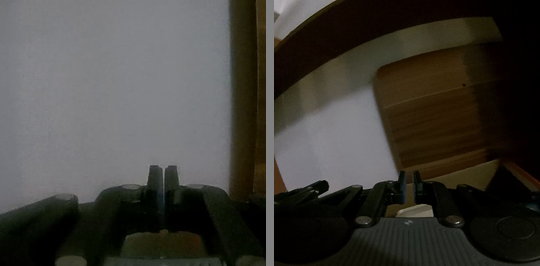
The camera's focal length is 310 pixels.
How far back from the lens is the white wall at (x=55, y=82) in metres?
Close to 0.245 m.
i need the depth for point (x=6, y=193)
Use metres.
It's 0.272 m away.
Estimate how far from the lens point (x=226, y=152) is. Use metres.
Approximately 0.255 m.
